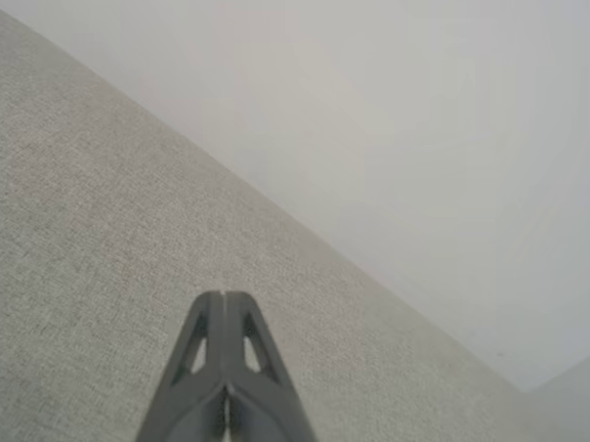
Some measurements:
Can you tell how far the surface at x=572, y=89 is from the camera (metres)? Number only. 0.622
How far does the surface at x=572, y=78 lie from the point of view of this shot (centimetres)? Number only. 61.7
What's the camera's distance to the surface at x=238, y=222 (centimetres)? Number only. 37.4
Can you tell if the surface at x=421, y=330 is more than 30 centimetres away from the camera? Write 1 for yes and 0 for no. 1
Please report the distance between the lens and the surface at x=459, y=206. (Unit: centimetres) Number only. 69.2
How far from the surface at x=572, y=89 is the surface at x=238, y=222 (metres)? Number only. 0.463
